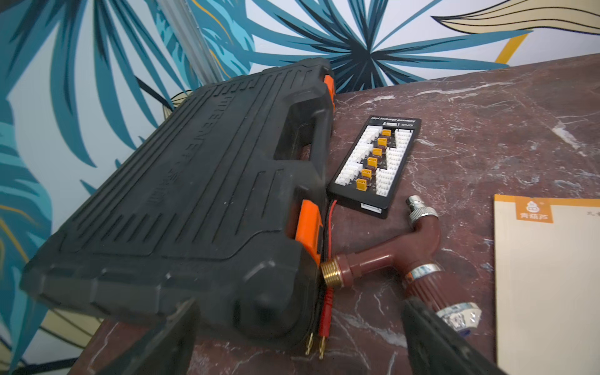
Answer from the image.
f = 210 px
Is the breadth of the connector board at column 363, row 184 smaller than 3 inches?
Yes
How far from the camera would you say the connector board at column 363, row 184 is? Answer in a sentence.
Looking through the camera, the connector board at column 363, row 184 is about 8.8 inches away.
